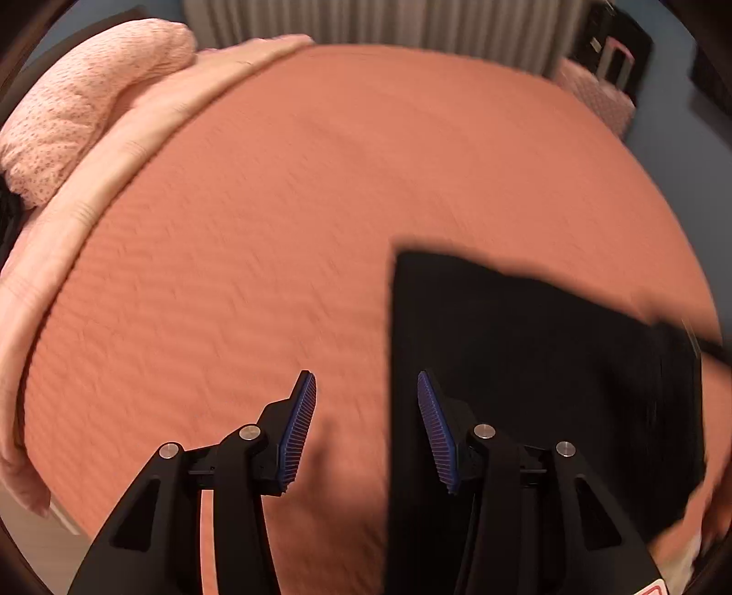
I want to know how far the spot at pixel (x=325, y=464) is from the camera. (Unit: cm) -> about 14.4 centimetres
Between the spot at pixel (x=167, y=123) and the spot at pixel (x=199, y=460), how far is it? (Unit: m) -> about 0.506 metres
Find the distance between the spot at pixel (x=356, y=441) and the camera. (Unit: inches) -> about 5.9 inches
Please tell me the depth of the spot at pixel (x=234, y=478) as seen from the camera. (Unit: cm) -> about 5.7 centimetres
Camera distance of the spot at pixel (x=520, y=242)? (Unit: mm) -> about 224 millimetres
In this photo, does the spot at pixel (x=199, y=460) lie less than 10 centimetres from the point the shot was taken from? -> yes
